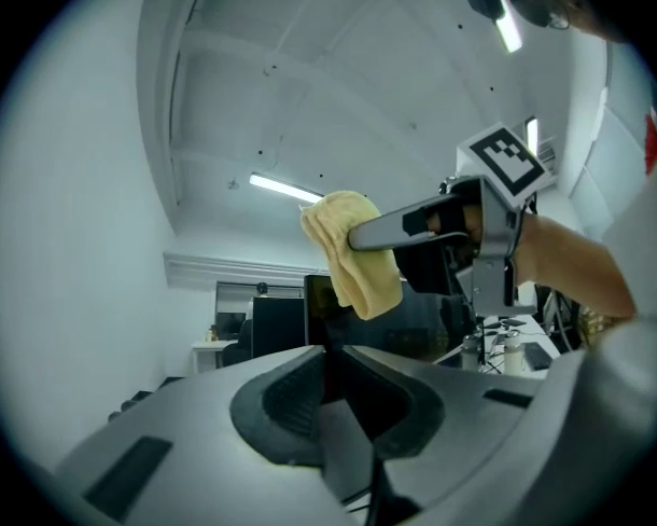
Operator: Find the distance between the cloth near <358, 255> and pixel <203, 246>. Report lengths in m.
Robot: 3.483m
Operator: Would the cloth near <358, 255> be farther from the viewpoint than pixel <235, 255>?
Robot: No
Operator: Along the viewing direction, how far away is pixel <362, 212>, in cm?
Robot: 17.9cm
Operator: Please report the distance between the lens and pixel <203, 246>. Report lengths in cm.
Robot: 265.0cm
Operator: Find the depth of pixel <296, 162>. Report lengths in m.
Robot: 2.410m
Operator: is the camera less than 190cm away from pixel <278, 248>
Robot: No
